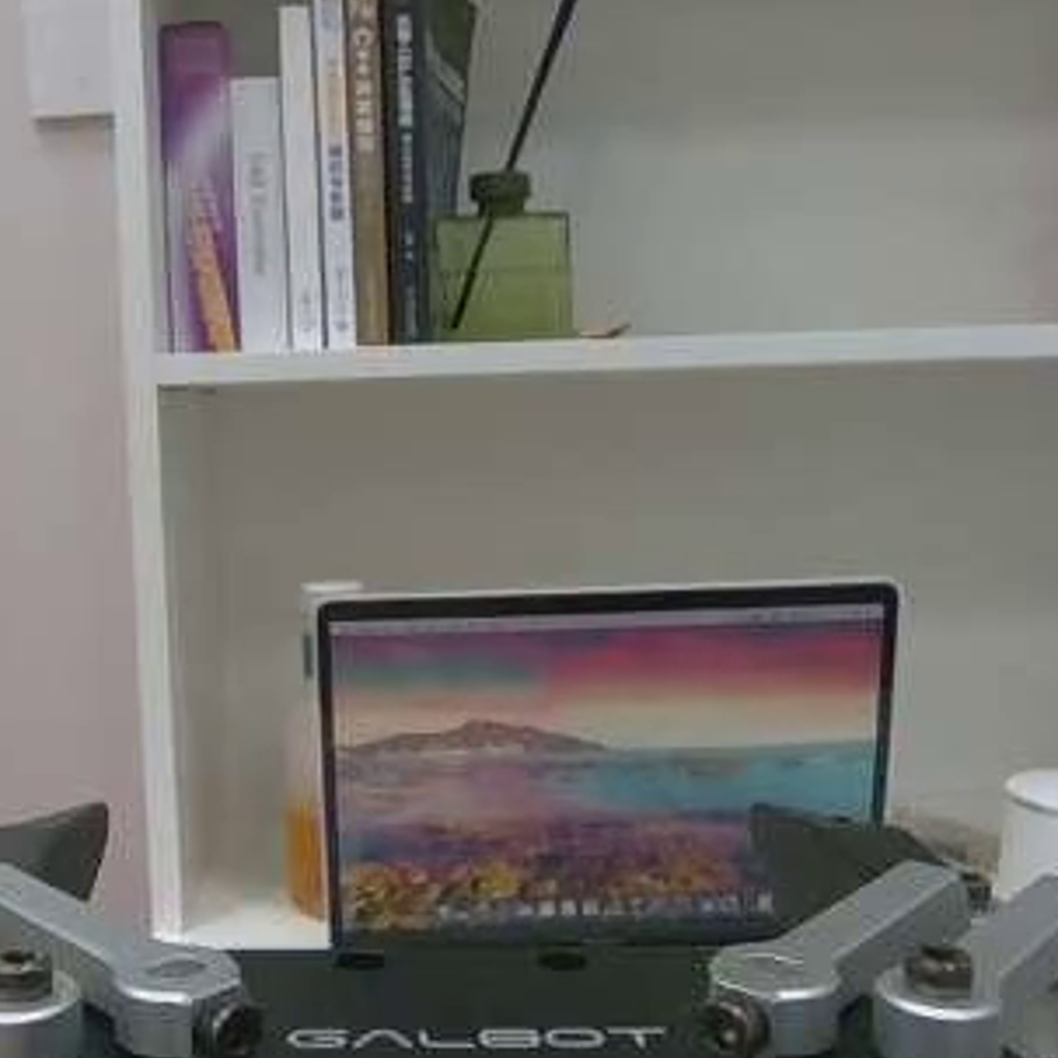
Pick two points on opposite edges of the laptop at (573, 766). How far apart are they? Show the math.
True span ≈ 29.4 cm
Edge pixels: (326, 773), (884, 759)
Span in pixels = √((884 − 326)² + (773 − 759)²) = 558 px
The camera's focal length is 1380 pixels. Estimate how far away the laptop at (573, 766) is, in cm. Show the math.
Depth = focal length × true span ÷ span in pixels = 1380 × 29.4 ÷ 558 = 72.7 cm
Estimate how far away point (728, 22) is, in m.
1.01
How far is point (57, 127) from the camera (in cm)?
103.3
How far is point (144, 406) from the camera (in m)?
0.80
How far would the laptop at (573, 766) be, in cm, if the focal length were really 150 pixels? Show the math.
Depth = focal length × true span ÷ span in pixels = 150 × 29.4 ÷ 558 = 7.9 cm
